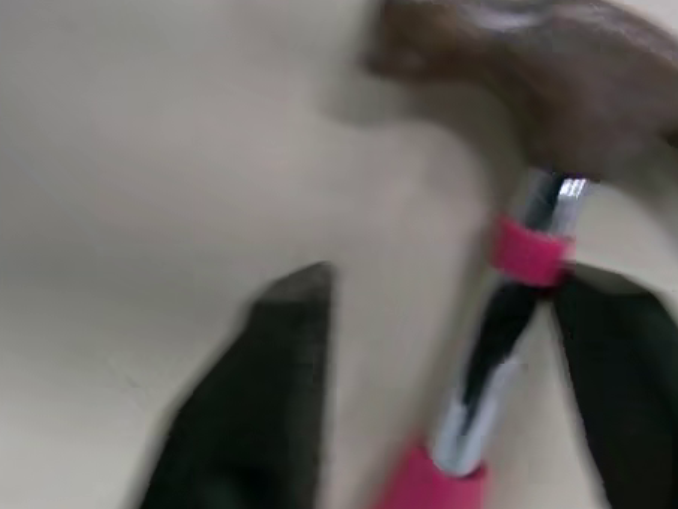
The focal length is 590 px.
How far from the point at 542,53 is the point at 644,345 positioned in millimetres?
39

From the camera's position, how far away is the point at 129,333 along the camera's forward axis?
0.103 metres

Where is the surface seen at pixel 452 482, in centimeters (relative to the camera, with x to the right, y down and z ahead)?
(2.0, 3.9, 10.1)

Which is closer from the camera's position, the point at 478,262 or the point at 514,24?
the point at 514,24

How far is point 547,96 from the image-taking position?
0.250 feet

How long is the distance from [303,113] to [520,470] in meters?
0.072

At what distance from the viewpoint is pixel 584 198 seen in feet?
0.274

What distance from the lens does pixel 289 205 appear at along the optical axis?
96mm

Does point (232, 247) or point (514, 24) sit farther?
point (232, 247)

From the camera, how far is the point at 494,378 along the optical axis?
9.6 centimetres

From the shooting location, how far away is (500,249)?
9.3 cm

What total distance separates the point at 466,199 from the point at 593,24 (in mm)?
32

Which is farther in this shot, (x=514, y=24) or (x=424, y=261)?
(x=424, y=261)

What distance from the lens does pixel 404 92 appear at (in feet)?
0.295

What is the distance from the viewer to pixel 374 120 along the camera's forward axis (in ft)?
0.300

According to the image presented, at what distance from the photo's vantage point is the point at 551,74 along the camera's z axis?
0.075m

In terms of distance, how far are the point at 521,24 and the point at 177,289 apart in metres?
0.068

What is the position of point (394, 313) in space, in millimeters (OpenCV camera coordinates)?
(10, 10, 98)

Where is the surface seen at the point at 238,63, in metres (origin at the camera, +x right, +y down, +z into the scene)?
(-0.015, -0.030, 0.091)

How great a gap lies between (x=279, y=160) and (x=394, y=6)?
3.1 centimetres
